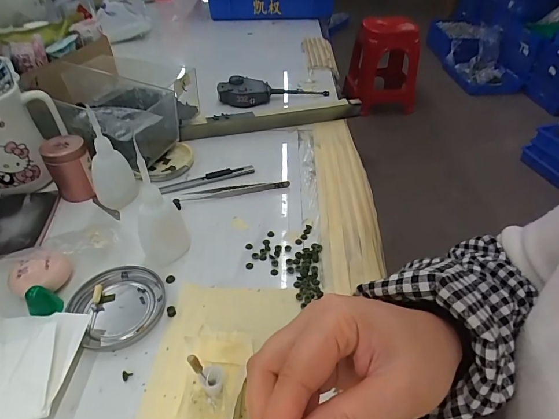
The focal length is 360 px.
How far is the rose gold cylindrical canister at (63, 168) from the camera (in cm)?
41.3
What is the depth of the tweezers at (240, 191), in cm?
42.9
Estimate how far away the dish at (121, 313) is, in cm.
31.3
